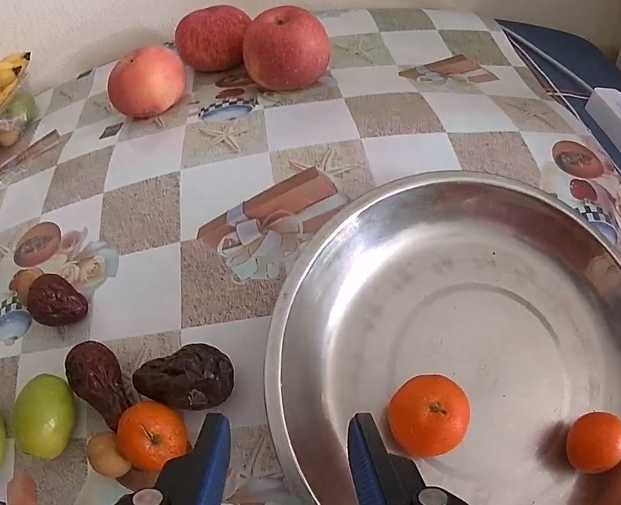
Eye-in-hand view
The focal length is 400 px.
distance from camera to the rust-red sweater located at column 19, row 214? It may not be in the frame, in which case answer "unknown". unknown
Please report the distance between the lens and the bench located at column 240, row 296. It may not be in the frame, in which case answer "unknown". unknown
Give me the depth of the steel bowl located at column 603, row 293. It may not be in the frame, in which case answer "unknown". About 195 mm from the camera.
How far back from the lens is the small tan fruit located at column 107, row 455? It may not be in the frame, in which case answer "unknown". 159 mm from the camera.
